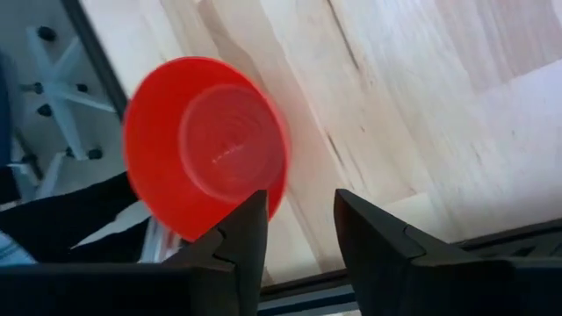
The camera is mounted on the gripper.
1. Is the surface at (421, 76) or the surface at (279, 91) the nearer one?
the surface at (421, 76)
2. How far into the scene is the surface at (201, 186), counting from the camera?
roughly 22.8 centimeters
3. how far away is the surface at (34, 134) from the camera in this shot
roughly 154.6 centimeters
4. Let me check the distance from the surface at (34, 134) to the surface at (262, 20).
roughly 190.1 centimeters
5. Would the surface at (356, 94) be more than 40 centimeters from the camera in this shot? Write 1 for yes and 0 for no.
0
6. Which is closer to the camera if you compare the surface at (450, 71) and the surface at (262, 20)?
the surface at (450, 71)
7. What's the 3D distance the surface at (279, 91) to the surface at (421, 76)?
roughly 8.8 centimeters
